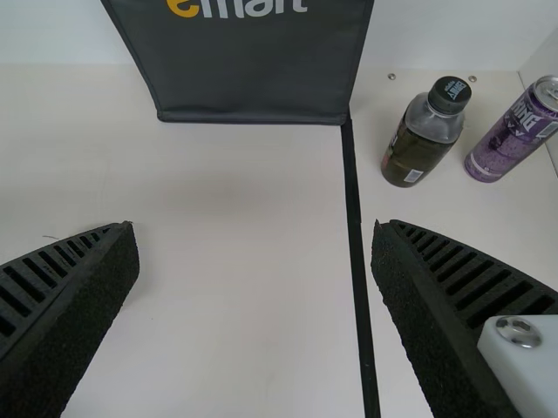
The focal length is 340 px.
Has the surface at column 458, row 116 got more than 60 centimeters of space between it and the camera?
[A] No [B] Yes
A
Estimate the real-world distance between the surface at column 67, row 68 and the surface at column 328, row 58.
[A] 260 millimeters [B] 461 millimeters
B
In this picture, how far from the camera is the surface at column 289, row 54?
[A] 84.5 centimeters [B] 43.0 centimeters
B
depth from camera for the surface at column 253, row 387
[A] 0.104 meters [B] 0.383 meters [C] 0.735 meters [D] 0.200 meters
B
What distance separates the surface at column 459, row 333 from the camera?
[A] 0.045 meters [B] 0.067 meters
B
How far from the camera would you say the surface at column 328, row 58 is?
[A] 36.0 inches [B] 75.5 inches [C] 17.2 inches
C
